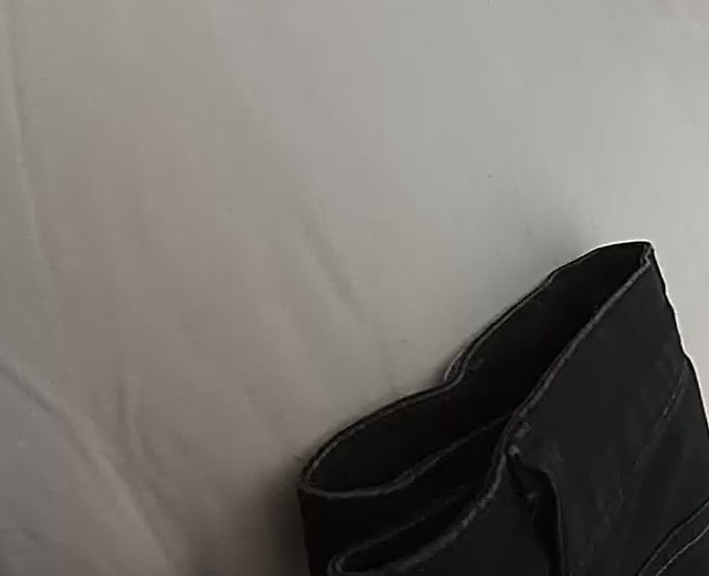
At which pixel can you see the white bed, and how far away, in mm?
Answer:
(217, 127), 158 mm
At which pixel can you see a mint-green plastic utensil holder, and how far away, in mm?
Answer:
Mint-green plastic utensil holder not found.
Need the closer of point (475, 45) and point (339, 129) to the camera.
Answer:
Point (339, 129).
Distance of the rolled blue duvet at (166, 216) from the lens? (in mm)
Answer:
No rolled blue duvet visible.
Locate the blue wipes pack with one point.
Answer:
No blue wipes pack in this image.
